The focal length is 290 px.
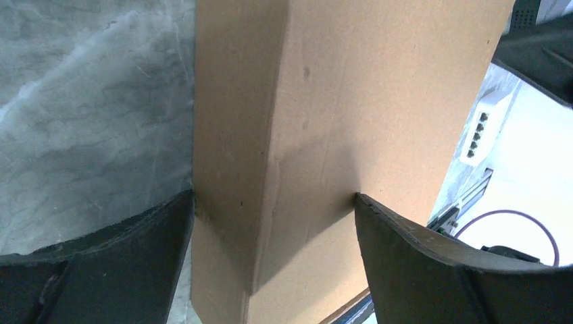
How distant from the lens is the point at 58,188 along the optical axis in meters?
0.113

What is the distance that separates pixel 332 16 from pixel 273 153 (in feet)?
0.158

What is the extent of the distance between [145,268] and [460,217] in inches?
27.19

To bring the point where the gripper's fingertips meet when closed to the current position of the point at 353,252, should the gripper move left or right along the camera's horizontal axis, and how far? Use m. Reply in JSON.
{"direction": "right", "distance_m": 0.046}

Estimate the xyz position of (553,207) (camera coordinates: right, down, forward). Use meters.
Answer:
(0.555, 0.090, 0.597)

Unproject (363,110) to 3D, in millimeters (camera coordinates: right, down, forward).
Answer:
(33, -23, 124)

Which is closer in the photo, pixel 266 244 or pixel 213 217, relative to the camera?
pixel 266 244

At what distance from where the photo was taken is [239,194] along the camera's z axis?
0.117m

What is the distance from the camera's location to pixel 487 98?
404mm

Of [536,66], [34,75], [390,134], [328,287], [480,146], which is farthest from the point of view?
[480,146]

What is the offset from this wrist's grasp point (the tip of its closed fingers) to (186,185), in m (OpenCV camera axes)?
(-0.045, -0.006, 0.001)

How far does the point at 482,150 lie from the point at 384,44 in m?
0.418

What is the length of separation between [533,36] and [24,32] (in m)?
0.287

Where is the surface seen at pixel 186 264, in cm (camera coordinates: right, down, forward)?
(-5.9, 5.9, 17.1)

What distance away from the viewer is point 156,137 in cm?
13.0

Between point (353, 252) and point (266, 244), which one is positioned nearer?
point (266, 244)

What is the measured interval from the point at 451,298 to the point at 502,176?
744mm

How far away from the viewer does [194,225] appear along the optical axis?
15.8cm

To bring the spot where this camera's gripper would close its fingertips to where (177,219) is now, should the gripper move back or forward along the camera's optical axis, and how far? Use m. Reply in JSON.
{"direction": "back", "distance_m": 0.023}

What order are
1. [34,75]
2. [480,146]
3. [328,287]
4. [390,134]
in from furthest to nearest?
[480,146], [328,287], [390,134], [34,75]

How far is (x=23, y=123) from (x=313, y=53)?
101 mm

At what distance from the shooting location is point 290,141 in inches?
4.06

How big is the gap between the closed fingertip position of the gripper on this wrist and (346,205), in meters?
0.037

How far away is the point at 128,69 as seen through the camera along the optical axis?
11.2cm

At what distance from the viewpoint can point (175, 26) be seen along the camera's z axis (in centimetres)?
11.6

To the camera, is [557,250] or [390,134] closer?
[390,134]

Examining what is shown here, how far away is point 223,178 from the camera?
4.91 inches
